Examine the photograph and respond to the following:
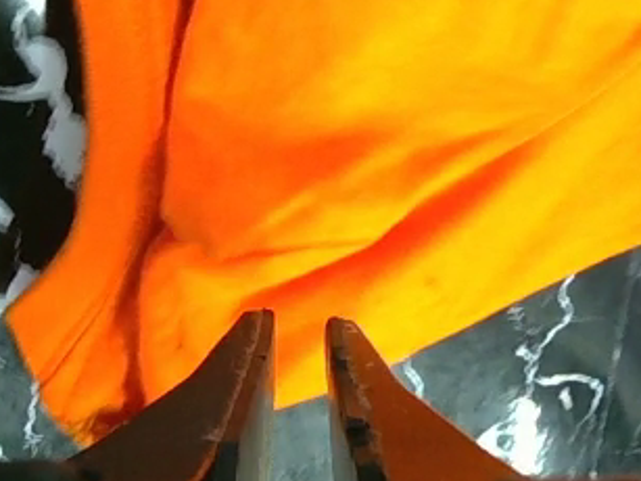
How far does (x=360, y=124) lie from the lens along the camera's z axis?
0.571 ft

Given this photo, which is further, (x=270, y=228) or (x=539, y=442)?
(x=539, y=442)

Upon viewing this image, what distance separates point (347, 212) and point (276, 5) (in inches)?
1.85

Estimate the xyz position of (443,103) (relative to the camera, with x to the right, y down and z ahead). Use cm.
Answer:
(2.8, -3.1, 18.4)

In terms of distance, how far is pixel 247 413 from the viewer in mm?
100

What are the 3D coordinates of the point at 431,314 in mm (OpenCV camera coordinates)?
(29, 19, 212)

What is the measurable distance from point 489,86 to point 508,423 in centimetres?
13.5

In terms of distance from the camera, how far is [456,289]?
0.212m

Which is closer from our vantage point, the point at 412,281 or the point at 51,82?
the point at 51,82

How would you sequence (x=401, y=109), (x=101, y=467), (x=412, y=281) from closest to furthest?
(x=101, y=467), (x=401, y=109), (x=412, y=281)

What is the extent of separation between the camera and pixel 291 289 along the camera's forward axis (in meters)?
0.187

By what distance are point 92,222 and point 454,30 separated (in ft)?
0.282

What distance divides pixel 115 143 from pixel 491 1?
0.087 meters

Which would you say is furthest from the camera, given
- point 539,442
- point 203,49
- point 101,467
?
point 539,442

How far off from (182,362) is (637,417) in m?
0.211

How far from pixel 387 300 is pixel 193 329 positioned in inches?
1.95

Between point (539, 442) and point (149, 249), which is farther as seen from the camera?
point (539, 442)

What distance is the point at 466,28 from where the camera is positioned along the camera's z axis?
177 millimetres

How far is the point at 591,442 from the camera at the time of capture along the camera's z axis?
309 millimetres

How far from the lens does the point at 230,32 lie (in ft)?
0.501

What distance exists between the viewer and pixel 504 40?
0.605ft

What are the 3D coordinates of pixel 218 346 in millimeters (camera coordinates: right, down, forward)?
(-16, 16, 127)

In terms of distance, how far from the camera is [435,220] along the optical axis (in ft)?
0.653
